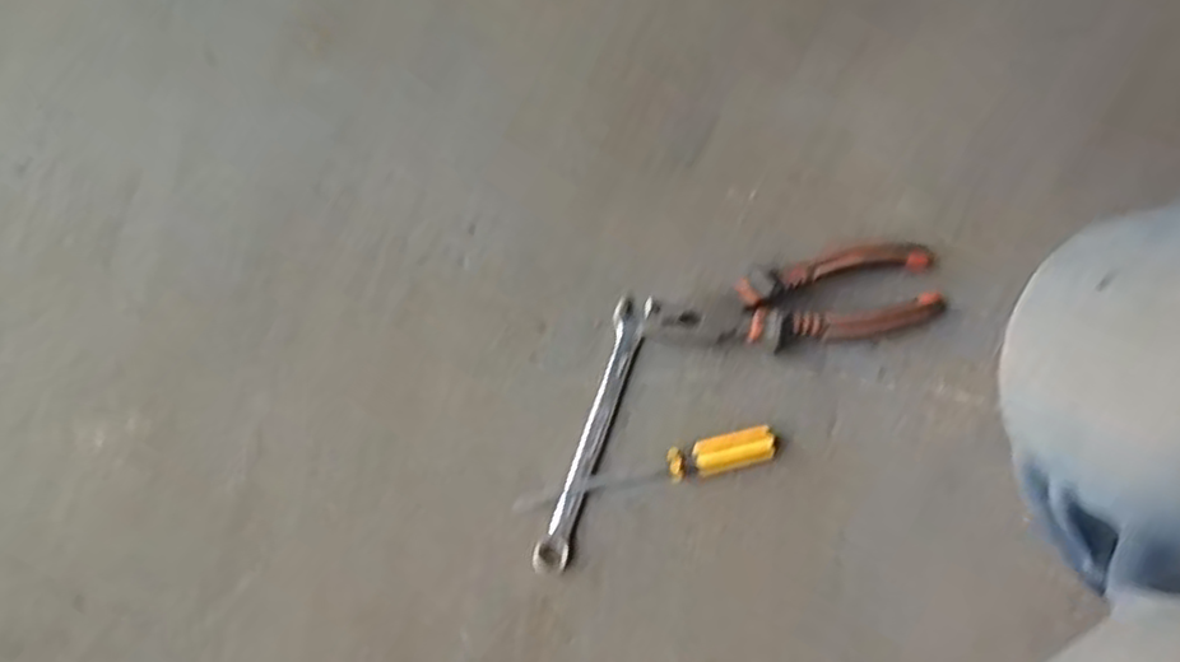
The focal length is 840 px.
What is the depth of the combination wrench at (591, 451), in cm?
54.5
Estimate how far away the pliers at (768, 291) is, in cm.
54.9
